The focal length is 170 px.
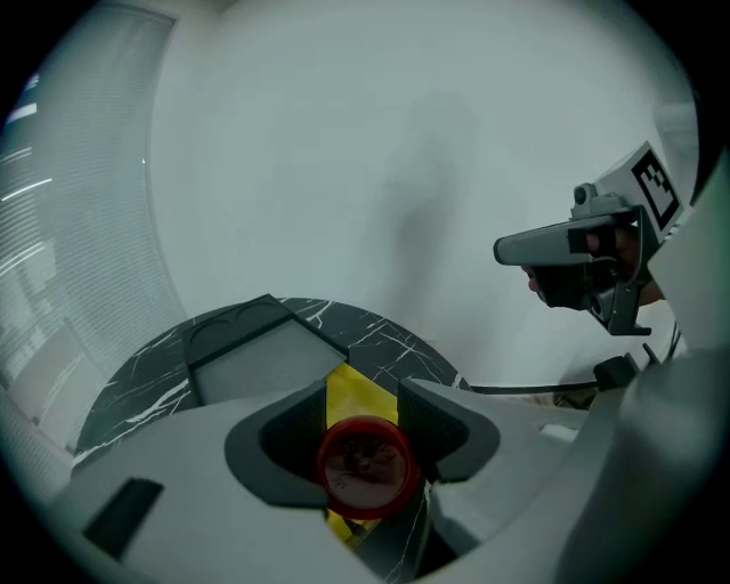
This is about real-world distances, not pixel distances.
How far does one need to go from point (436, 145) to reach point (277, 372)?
2.420 feet

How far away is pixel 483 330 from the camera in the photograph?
0.707 metres

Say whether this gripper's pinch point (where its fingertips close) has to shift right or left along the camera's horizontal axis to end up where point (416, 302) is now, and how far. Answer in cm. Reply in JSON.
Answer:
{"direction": "right", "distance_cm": 21.1}

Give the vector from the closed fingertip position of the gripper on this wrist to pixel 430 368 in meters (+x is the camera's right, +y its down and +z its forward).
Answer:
(0.114, 0.091, 0.187)

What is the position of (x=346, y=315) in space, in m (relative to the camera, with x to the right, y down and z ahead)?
(-0.050, 0.060, 0.443)

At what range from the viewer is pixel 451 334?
0.751 m

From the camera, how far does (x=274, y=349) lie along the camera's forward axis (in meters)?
0.245

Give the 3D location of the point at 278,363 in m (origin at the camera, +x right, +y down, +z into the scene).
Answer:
(-0.125, 0.103, 0.224)

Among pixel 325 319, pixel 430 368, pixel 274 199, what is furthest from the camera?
pixel 274 199

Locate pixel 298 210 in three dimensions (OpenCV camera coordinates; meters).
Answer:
(-0.272, -0.333, 0.631)

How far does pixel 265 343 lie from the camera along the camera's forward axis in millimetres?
253

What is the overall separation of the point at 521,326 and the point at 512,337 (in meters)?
0.069

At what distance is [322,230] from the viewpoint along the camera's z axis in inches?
25.70

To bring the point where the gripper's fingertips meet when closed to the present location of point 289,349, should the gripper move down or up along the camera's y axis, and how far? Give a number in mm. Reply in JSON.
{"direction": "down", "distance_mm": 36}

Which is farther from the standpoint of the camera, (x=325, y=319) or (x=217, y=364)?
(x=325, y=319)

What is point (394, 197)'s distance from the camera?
1.817 ft

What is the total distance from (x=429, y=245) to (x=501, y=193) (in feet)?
1.090

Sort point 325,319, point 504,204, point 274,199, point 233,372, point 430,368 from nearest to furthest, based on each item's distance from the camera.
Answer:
point 233,372, point 430,368, point 325,319, point 504,204, point 274,199

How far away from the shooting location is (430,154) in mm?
464

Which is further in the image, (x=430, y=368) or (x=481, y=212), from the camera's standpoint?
(x=481, y=212)

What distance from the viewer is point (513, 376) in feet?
2.612

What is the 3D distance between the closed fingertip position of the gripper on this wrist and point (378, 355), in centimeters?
22.9

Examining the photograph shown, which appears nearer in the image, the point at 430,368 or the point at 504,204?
the point at 430,368

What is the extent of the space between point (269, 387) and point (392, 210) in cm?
60.8

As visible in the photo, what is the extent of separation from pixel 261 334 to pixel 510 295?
877 millimetres

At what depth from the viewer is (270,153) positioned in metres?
0.537

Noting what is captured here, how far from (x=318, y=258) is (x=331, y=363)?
1.818 feet
